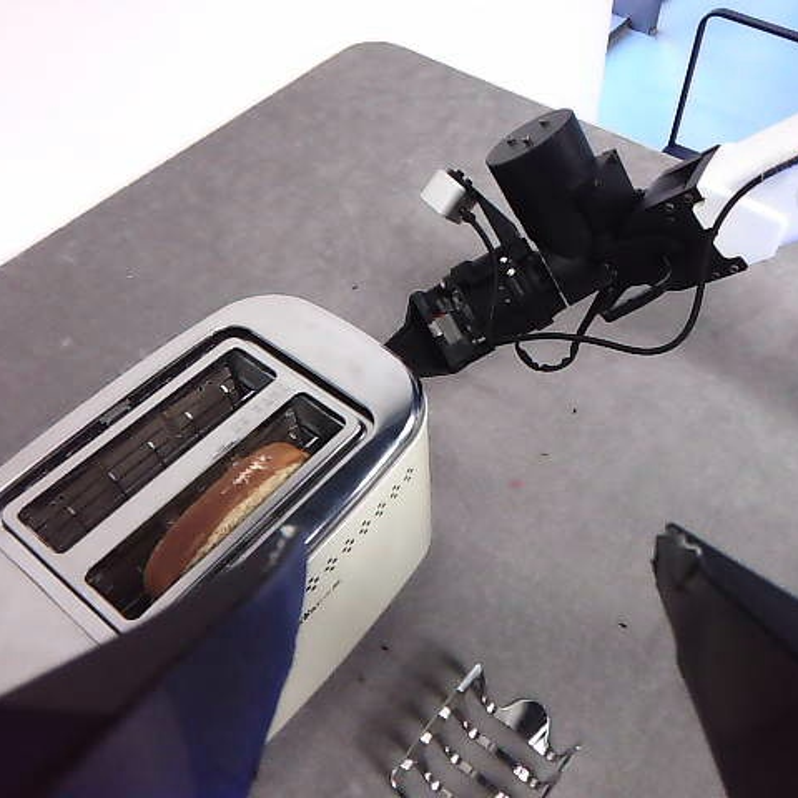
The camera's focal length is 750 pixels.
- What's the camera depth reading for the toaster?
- 14.4 in.
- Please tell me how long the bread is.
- 3.8 in.
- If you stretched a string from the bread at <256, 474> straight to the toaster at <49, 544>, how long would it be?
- 3.9 in.
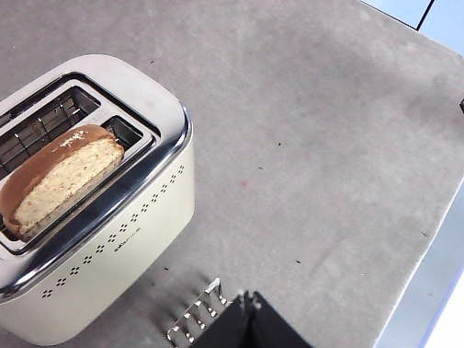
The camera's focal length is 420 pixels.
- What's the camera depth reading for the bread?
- 12.5 in.
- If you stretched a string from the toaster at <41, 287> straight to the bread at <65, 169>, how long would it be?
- 3.7 in.
